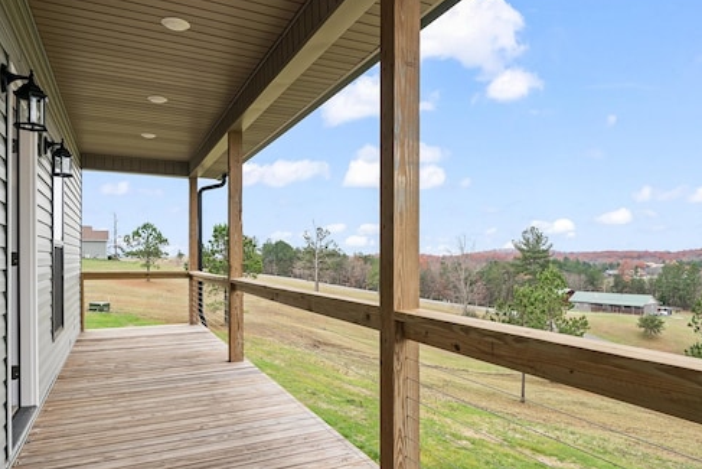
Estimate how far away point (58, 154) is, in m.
4.32
